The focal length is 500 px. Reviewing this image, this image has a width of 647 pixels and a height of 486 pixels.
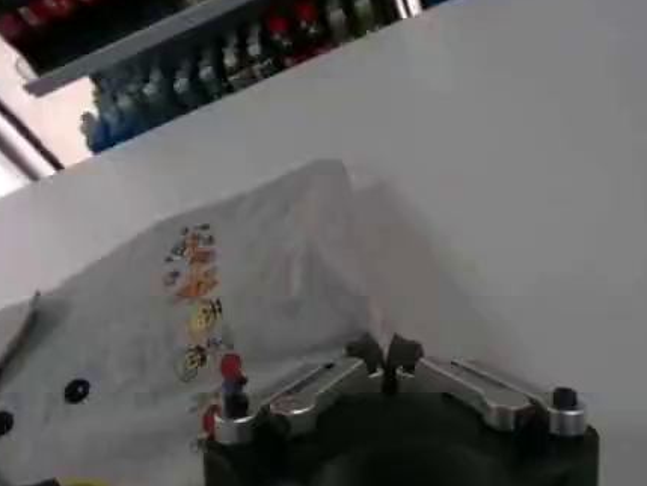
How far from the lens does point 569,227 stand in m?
0.25

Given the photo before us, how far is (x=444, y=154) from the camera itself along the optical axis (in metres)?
0.33

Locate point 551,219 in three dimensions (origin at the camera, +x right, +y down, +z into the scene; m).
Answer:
(0.122, -0.013, 0.256)

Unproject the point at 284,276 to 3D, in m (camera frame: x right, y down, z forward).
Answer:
(-0.022, 0.020, 0.296)

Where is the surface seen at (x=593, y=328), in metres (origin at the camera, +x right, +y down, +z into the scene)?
(0.118, 0.037, 0.207)

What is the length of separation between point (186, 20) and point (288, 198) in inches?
39.81

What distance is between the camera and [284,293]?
287mm

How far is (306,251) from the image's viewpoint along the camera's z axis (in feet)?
0.97

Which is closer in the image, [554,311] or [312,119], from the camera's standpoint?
[554,311]

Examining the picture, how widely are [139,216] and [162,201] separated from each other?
23 mm

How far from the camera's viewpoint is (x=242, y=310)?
295mm

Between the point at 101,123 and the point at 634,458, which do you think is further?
the point at 101,123

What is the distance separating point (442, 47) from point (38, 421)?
409mm

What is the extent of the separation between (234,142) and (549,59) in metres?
0.28

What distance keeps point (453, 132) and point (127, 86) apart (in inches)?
51.96

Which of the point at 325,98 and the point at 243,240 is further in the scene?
the point at 325,98

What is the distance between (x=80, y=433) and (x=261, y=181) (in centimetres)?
20.9

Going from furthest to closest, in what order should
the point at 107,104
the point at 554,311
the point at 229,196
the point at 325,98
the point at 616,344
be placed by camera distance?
the point at 107,104
the point at 325,98
the point at 229,196
the point at 554,311
the point at 616,344

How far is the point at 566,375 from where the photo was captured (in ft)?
0.65

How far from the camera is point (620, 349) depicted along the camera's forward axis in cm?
19.6

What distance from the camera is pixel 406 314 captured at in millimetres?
255

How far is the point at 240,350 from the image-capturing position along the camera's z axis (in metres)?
0.28

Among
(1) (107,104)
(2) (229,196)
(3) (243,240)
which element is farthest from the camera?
(1) (107,104)
